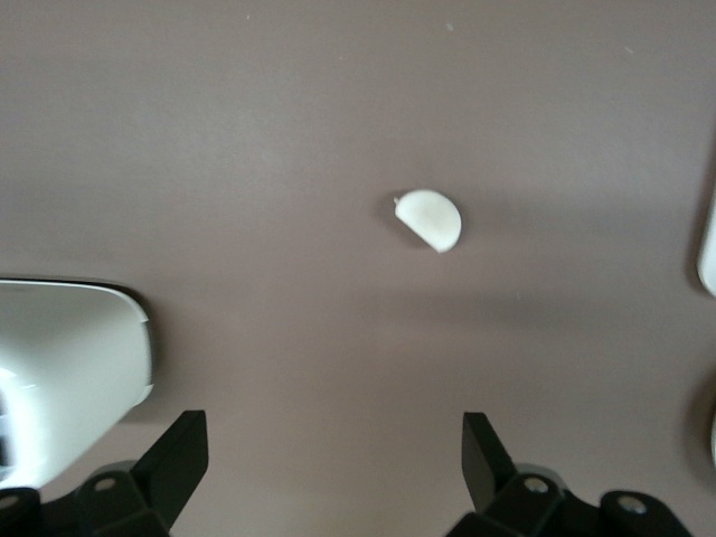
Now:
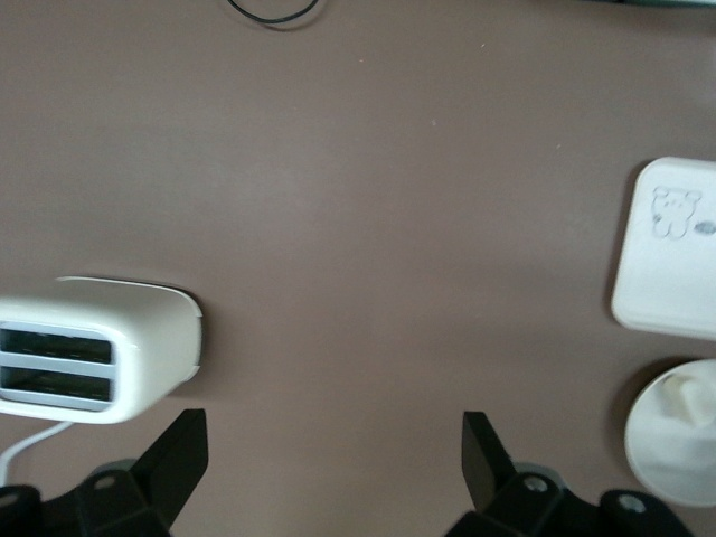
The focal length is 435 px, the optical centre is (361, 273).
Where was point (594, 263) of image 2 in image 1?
[676, 216]
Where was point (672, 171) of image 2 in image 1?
out of view
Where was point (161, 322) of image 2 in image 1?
[77, 343]
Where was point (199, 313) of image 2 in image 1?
[144, 317]
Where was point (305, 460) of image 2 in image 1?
[303, 489]
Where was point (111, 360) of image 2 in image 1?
[0, 408]
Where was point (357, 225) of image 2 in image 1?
[349, 183]
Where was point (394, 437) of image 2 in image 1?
[414, 456]
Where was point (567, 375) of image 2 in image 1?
[636, 365]
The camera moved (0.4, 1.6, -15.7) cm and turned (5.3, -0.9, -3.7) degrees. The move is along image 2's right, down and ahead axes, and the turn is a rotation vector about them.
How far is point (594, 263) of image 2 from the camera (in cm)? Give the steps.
Match in image 1: (676, 216)
Lens distortion: small
Without the rotation = (676, 216) rotated by (-5.3, 0.9, 3.7) degrees = (686, 277)
Disparity in x = 686 - 594 = 92 px
Pixels from centre = 686 - 361 = 325 px
Depth = (focal length * move right - pixels from centre * move ahead) / disparity = (435 * 0.4 - 325 * (-15.7)) / 92 = (174 - (-5102.5)) / 92 = 5276.5 / 92 = 57.4 cm
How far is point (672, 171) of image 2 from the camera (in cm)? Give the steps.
Match in image 1: out of view, so can't triangulate
Depth: about 55.0 cm
